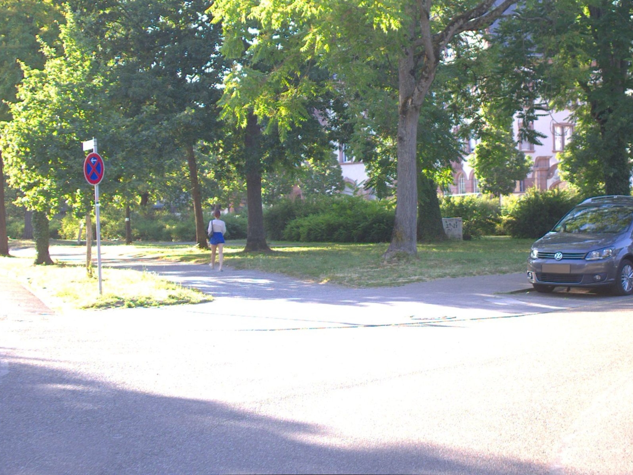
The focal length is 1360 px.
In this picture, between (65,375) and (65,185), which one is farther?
(65,185)

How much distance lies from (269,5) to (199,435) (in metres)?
20.7

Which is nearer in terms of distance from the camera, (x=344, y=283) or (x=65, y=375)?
(x=65, y=375)

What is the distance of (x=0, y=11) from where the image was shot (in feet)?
150

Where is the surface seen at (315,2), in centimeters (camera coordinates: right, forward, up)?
(-2, 2454, 423)

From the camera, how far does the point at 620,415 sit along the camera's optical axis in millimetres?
9697

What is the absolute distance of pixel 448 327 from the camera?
57.5 ft

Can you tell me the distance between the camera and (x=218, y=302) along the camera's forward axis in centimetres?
2408

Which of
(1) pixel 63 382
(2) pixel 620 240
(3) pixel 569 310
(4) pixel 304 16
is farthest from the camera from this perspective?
(4) pixel 304 16

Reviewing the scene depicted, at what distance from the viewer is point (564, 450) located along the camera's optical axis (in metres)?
8.42

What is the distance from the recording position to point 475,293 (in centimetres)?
2307

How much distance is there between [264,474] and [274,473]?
0.06 metres

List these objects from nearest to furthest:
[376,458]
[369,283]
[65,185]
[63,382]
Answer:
[376,458], [63,382], [369,283], [65,185]

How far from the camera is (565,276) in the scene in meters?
23.1

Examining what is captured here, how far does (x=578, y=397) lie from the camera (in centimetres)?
1076

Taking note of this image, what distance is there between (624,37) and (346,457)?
126 ft

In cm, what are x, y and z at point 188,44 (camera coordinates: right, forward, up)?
(-399, 4239, 598)

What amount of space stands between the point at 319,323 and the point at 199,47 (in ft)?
77.3

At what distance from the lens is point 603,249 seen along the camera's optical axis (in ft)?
74.2

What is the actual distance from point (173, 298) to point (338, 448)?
16.0 m

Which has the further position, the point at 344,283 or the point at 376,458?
the point at 344,283

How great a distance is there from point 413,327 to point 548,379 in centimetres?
635

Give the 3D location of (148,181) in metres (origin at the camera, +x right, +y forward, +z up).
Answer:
(-3.88, 31.24, 1.27)
